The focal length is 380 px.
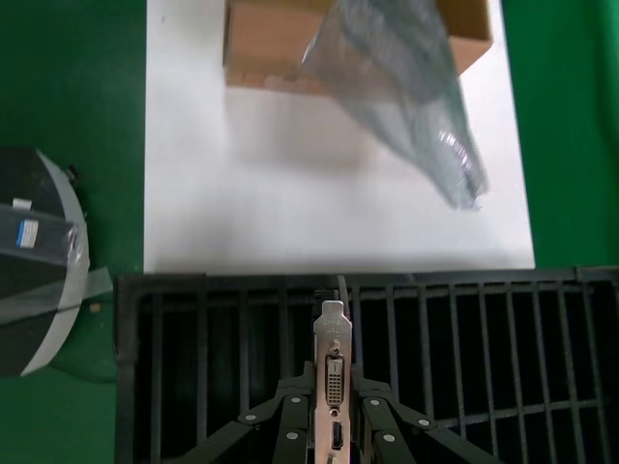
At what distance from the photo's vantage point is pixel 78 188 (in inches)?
42.21

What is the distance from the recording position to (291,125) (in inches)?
21.27

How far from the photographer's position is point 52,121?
3.548 ft

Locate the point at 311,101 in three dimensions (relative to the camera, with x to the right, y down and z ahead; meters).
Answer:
(0.001, -0.196, 0.554)

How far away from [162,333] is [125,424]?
0.255 feet

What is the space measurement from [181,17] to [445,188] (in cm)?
46.8

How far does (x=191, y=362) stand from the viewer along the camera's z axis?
0.349m

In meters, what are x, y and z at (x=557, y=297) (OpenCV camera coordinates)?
(0.307, 0.079, 0.469)

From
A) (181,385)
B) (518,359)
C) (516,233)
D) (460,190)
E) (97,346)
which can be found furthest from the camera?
(97,346)

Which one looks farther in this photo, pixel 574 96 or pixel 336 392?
pixel 574 96

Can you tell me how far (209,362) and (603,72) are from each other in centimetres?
95.9

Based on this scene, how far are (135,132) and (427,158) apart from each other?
3.640 feet

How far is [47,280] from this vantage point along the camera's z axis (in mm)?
810

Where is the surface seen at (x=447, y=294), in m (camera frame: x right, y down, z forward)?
(0.151, 0.067, 0.420)

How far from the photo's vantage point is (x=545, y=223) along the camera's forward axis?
3.046ft

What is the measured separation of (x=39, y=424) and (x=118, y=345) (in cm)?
94.1

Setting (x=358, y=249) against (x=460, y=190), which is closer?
(x=460, y=190)

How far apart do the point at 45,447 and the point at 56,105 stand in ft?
3.065

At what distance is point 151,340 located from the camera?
0.331 meters

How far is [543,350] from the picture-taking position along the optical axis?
445 millimetres

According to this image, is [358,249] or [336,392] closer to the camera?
[336,392]

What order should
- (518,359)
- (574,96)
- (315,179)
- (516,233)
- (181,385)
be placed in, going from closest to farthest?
(181,385)
(518,359)
(315,179)
(516,233)
(574,96)

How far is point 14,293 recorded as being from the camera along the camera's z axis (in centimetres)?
78.9
